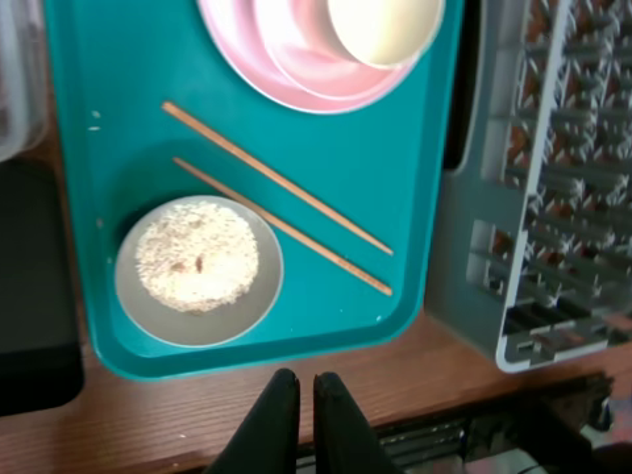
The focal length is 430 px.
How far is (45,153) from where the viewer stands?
0.961 feet

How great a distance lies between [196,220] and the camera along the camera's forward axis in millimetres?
336

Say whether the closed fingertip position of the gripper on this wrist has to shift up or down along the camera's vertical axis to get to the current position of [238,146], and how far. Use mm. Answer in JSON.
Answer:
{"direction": "up", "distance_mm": 105}

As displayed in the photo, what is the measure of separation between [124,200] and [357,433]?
30.3 cm

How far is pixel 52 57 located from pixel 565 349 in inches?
19.05

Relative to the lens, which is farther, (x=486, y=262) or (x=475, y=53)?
(x=486, y=262)

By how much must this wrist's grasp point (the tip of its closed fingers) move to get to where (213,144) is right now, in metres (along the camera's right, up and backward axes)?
(-0.076, 0.106, -0.235)

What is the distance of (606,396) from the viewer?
0.600 meters

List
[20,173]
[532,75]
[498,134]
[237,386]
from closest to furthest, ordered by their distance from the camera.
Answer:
[20,173] < [532,75] < [498,134] < [237,386]

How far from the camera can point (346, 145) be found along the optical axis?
0.367 meters

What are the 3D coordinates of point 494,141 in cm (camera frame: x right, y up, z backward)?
(14.7, 7.9, -35.5)

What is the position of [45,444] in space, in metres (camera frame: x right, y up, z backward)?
(-0.236, -0.180, -0.363)

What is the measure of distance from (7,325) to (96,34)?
0.739 feet

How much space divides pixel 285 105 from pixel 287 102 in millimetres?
24

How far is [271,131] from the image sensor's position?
0.341m

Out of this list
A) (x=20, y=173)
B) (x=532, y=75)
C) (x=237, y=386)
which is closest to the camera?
(x=20, y=173)

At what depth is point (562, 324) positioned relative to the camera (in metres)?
0.448

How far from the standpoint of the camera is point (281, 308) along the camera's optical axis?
397 mm

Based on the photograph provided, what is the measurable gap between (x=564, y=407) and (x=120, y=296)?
563mm

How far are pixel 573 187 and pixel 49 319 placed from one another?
49.4 cm

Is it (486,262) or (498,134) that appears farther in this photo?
(486,262)

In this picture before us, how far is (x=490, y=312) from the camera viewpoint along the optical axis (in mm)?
375

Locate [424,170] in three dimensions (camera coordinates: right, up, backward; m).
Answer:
(0.100, 0.061, -0.396)

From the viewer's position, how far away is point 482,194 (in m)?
0.367

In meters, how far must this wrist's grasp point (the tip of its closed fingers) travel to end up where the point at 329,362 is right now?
0.359

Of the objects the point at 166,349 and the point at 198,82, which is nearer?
the point at 198,82

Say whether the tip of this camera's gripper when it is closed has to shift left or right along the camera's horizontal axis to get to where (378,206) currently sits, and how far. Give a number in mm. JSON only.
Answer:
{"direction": "right", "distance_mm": 60}
